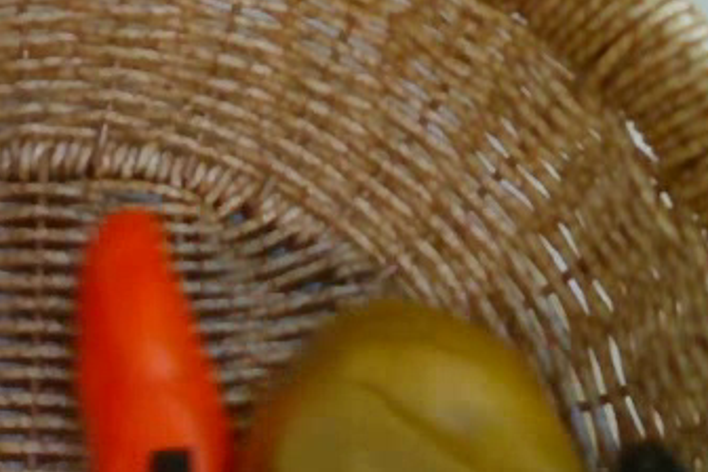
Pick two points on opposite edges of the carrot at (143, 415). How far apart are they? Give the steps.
Actual size ≈ 2.6 cm
Opposite edges: (83, 423), (221, 406)
Apparent size = sqrt((221 - 83)^2 + (423 - 406)^2) = 139 px
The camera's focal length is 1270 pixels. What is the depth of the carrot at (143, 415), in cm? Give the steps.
Depth = focal length * actual size / apparent size = 1270 * 2.6 / 139 = 23.8 cm
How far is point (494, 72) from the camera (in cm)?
23.9
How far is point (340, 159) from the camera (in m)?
0.27
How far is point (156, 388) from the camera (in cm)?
23.3
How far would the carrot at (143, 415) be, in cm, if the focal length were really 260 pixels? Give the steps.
Depth = focal length * actual size / apparent size = 260 * 2.6 / 139 = 4.9 cm
